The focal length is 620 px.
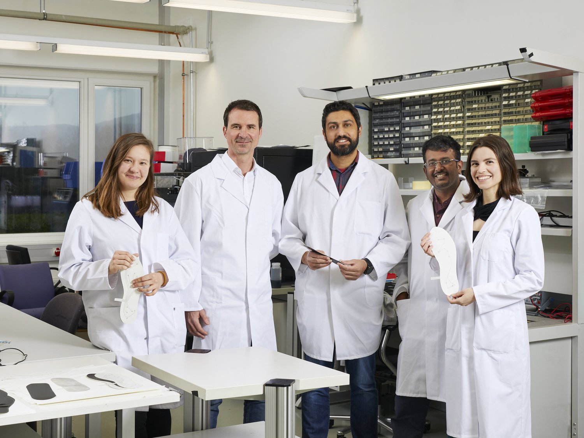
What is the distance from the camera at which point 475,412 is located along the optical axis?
222 cm

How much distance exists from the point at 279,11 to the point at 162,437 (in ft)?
9.67

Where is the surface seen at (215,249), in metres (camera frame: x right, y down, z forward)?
(-0.32, 0.12, 2.54)

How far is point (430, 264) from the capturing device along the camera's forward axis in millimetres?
2428

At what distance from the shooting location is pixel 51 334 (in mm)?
2533

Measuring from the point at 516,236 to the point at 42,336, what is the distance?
73.9 inches

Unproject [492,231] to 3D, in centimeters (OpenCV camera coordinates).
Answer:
(72, 4, 220)

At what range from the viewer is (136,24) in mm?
6641

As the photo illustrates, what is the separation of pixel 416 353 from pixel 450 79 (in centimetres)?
142

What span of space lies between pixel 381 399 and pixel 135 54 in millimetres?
3568

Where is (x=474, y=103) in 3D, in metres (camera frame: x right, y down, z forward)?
(0.96, -0.61, 3.26)

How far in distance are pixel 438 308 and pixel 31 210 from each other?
5536 millimetres

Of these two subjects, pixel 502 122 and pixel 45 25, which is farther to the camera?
pixel 45 25

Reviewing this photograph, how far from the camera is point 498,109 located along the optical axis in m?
3.14

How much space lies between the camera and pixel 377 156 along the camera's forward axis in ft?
12.5

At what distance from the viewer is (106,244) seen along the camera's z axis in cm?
216

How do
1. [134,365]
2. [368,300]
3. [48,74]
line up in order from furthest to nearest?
[48,74], [368,300], [134,365]

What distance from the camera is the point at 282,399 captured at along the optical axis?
1486mm

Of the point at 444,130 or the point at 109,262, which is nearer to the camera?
the point at 109,262

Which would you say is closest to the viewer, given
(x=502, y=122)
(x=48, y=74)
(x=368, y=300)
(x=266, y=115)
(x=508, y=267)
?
(x=508, y=267)

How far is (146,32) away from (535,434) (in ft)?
19.2

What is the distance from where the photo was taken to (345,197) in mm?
2645

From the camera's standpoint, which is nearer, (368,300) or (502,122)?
(368,300)
